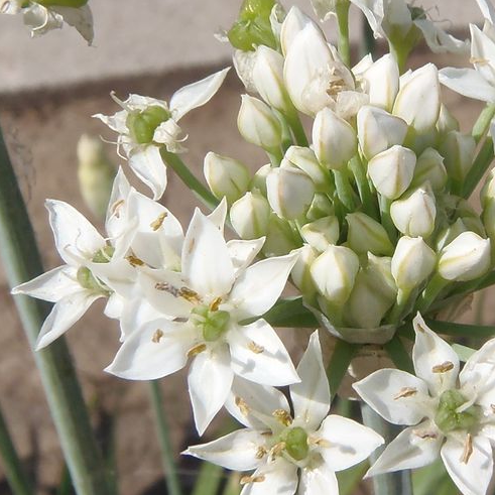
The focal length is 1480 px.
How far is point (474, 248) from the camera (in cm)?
10.0
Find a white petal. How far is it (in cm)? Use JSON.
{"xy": [311, 387], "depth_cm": 10.3}
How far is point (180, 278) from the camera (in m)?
0.105
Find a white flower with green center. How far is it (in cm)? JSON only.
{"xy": [210, 319], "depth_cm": 10.4}
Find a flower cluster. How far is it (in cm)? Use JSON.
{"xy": [368, 236], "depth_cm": 10.4}
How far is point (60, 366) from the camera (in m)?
0.112
